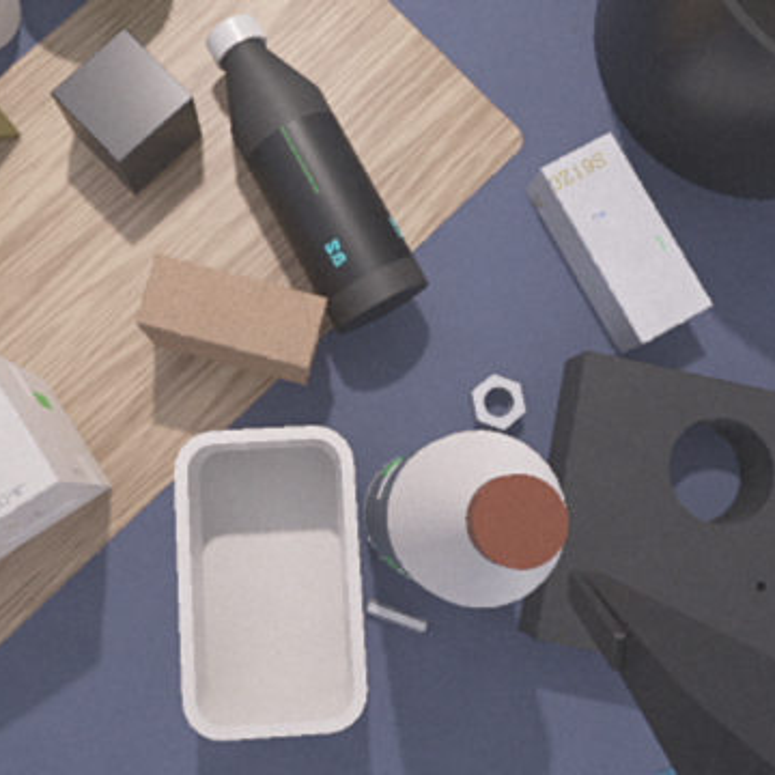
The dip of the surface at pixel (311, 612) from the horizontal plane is 0 deg.
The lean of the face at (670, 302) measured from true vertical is 90 deg.
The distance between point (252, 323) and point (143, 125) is 12 cm.
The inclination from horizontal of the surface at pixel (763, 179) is 83 deg.
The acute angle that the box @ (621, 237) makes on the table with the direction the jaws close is 61 deg.
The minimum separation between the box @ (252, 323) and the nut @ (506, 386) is 9 cm.
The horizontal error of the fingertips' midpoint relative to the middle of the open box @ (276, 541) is 2 cm.
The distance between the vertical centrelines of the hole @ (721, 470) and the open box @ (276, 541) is 23 cm.
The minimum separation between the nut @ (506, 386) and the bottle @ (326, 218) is 6 cm.
